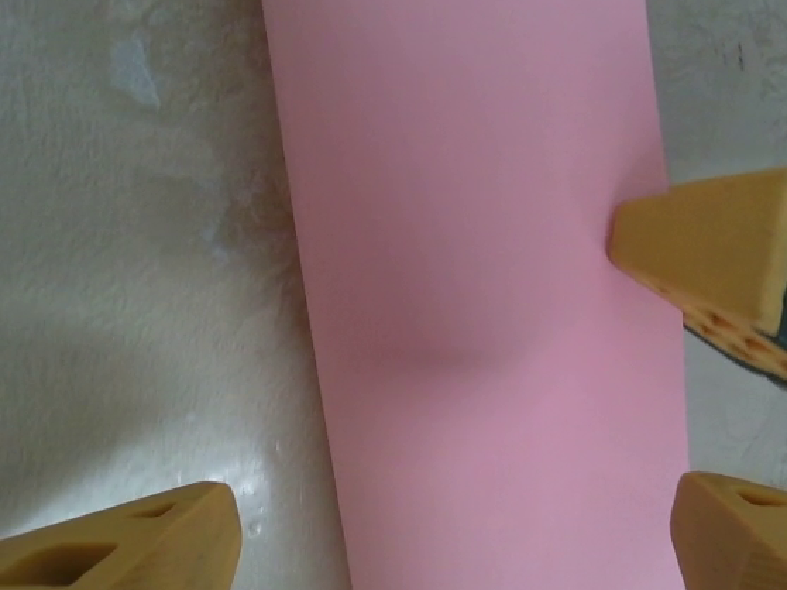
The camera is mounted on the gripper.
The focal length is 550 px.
What is the separation between the fingertips and the pink paper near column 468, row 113, in cm?
=> The pink paper sits 7.4 cm from the gripper's fingertips.
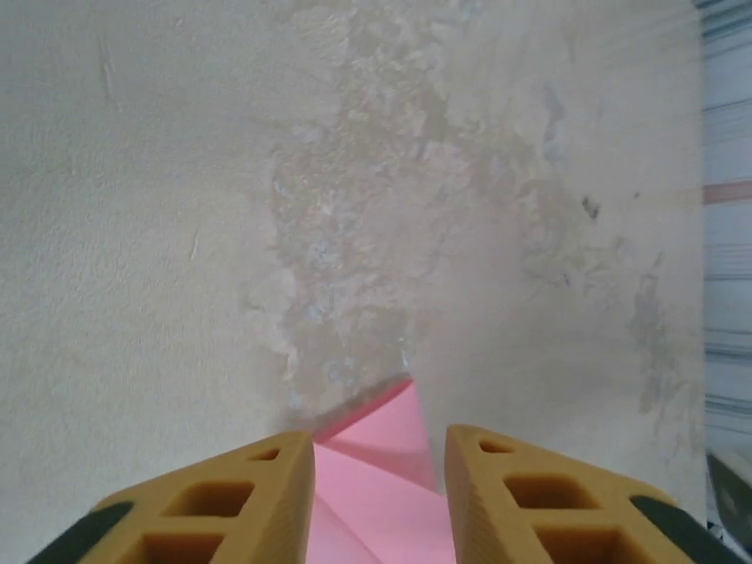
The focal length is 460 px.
What is the separation between the fingertips and the paper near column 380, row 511, in cm?
=> The paper sits 16.9 cm from the gripper's fingertips.
